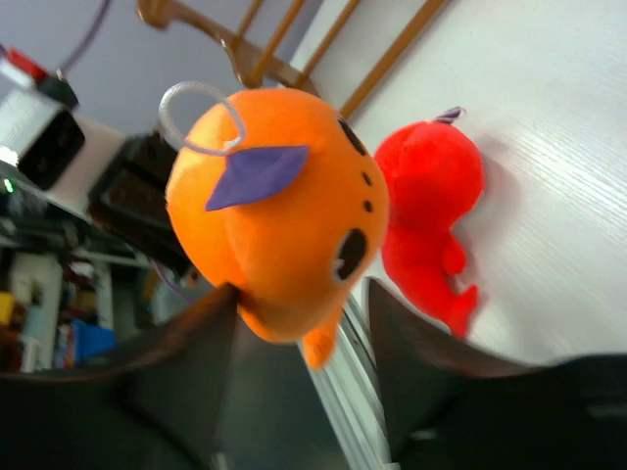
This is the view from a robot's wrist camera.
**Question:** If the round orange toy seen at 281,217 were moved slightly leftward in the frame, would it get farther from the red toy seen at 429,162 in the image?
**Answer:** yes

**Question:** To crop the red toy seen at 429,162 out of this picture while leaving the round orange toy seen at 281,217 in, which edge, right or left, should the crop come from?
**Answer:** right

